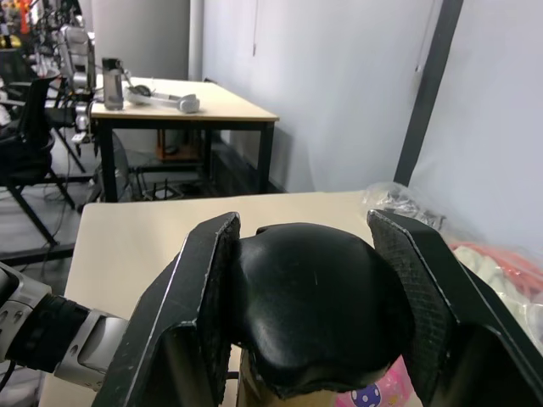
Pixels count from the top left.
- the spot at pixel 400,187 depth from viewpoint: 772 millimetres
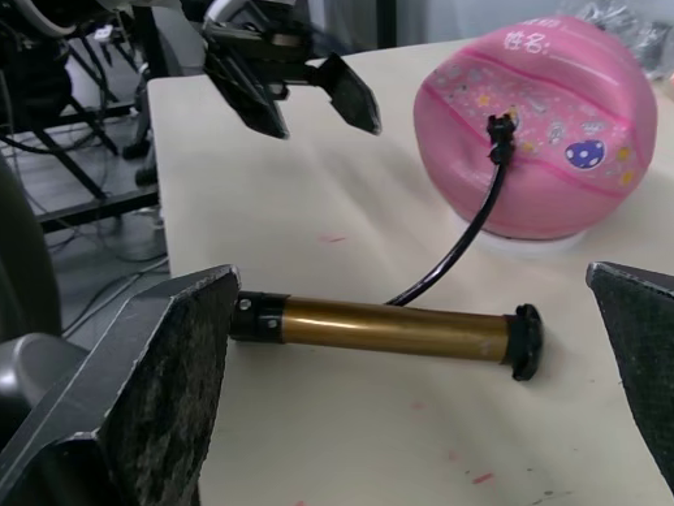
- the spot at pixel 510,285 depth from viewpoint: 373 millimetres
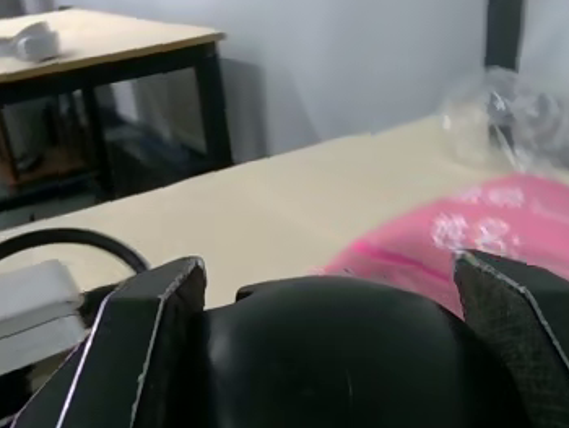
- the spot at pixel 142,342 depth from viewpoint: 69 millimetres
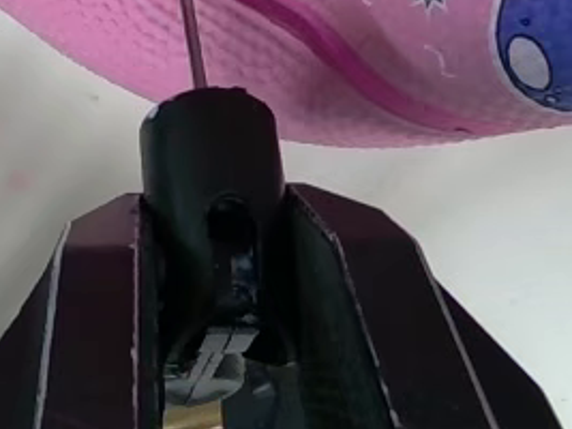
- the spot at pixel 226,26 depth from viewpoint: 117 millimetres
